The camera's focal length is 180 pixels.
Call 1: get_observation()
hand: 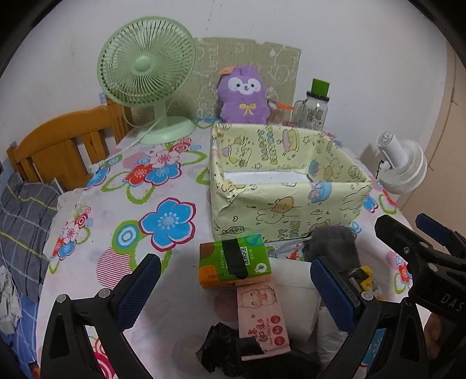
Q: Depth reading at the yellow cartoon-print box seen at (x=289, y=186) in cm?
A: 15.4
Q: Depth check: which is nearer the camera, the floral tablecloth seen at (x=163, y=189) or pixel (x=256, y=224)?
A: pixel (x=256, y=224)
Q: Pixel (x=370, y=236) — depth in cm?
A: 23.8
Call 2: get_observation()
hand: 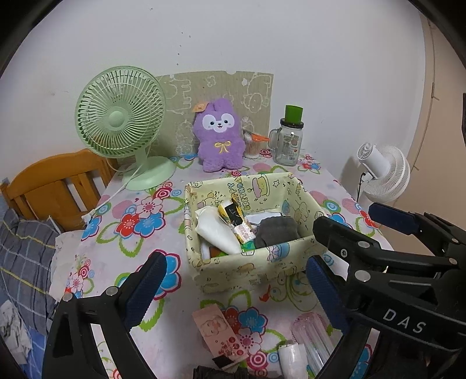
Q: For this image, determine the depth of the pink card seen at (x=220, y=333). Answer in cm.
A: 18.9
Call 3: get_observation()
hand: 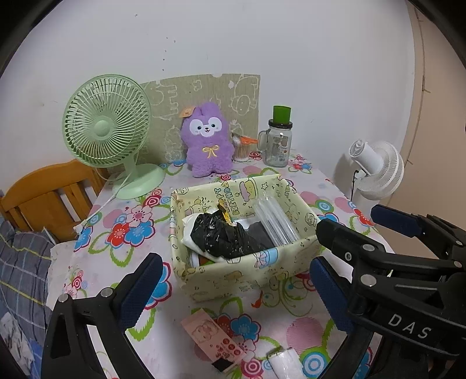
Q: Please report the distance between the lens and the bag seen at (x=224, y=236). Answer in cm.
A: 21.4
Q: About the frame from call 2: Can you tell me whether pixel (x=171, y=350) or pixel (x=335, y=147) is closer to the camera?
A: pixel (x=171, y=350)
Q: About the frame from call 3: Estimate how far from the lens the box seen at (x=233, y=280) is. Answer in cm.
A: 19.8
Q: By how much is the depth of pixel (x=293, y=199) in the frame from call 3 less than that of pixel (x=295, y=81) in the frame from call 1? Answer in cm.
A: 20.0
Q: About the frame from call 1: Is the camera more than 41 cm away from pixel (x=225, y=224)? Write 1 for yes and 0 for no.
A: 0
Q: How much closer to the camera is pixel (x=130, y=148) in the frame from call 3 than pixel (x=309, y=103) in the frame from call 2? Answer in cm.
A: 21.0
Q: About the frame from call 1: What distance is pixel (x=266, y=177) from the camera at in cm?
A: 30.8
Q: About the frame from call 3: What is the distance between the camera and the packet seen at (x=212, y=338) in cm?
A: 18.2
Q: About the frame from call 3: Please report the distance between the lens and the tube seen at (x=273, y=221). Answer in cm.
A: 26.5
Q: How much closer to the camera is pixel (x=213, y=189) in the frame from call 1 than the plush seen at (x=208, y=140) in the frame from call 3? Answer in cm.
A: 29.0
